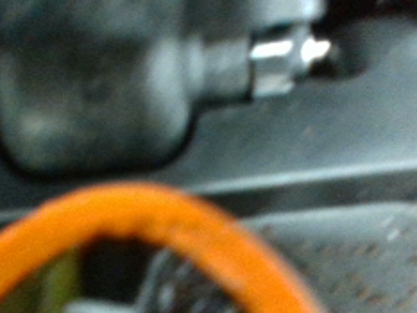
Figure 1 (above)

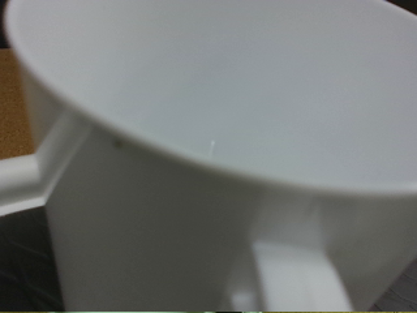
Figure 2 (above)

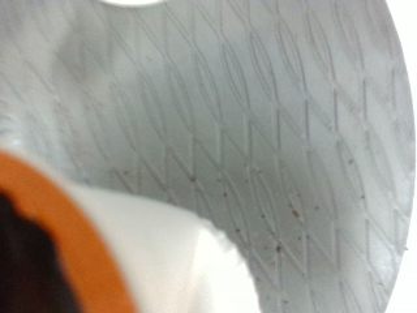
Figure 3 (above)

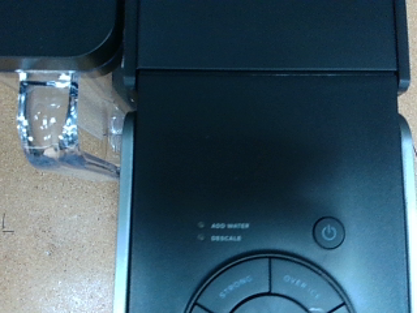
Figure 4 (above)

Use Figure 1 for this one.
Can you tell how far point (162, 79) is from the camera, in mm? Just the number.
60

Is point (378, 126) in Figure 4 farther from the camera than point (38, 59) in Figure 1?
Yes.

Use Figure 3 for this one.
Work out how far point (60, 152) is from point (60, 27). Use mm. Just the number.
42

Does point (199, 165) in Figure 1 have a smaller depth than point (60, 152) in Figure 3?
Yes.

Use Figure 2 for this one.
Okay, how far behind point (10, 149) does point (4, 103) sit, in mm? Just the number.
64

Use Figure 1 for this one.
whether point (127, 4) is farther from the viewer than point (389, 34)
No.

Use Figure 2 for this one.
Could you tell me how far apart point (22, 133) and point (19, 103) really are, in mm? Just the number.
65

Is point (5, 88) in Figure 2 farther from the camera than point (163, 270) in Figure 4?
Yes.

